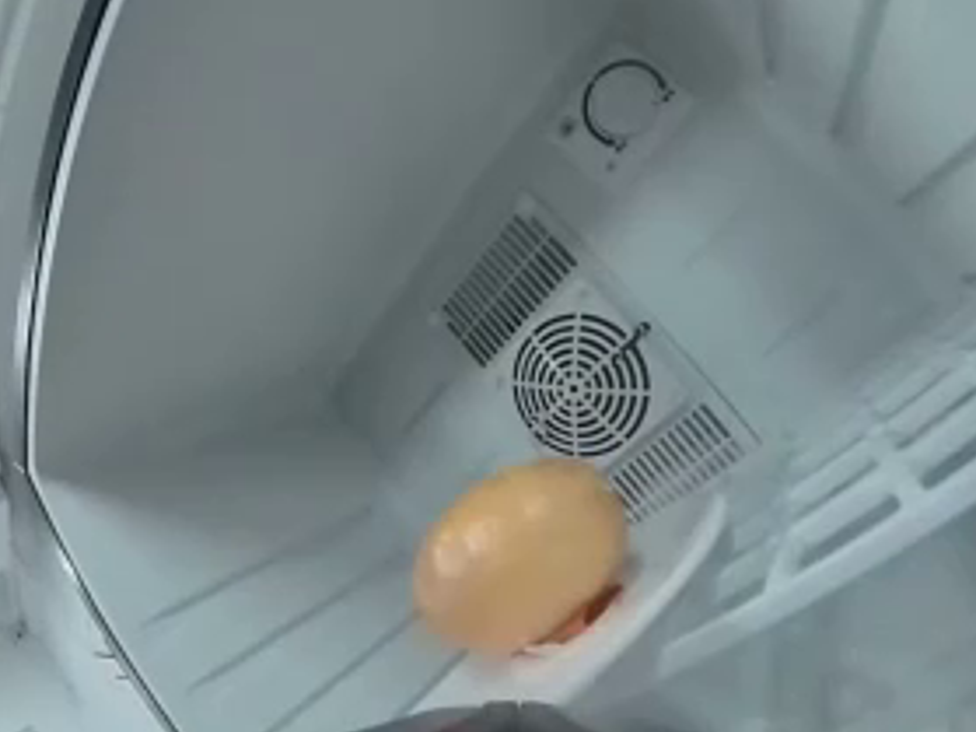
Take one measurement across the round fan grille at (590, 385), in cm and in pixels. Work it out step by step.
Physical span ≈ 8.0 cm
Opposite edges: (512, 385), (648, 385)
Span in pixels = 648 - 512 = 136 px
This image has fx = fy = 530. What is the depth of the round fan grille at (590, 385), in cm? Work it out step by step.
Depth = focal length × physical span / span in pixels = 530 × 8.0 / 136 = 31.2 cm
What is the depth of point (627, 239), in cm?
26.1
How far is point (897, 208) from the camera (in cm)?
18.8
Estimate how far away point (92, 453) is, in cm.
24.1
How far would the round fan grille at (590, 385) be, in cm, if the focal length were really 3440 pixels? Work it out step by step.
Depth = focal length × physical span / span in pixels = 3440 × 8.0 / 136 = 202.4 cm
